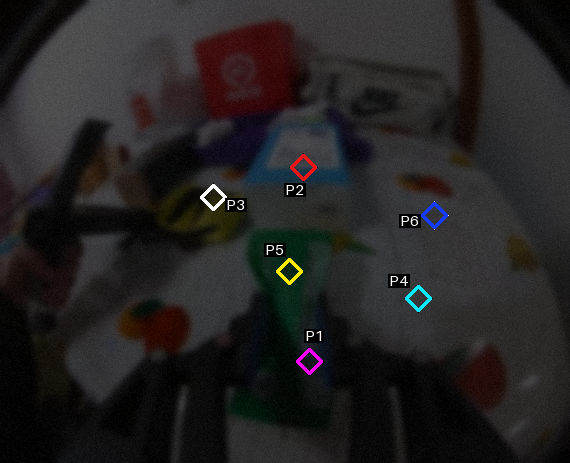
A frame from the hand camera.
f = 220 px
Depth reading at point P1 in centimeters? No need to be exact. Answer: approximately 9 cm
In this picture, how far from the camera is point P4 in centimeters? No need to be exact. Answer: approximately 14 cm
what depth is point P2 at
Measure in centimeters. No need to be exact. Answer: approximately 18 cm
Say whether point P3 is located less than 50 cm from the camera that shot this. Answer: yes
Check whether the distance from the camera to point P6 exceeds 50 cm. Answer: no
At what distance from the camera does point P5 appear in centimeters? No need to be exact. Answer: approximately 12 cm
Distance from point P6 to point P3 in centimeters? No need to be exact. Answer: approximately 25 cm
